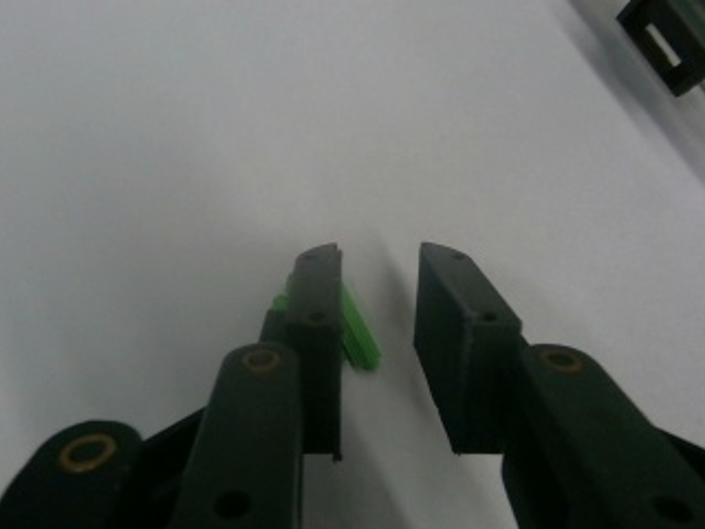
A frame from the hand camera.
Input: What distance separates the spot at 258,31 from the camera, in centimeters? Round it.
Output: 14 cm
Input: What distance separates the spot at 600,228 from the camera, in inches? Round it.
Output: 5 in
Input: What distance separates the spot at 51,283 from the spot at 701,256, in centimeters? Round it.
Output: 17 cm
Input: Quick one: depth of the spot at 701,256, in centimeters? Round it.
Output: 12 cm
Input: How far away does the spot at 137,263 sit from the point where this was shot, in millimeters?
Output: 127 mm
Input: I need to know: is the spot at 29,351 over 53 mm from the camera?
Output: yes
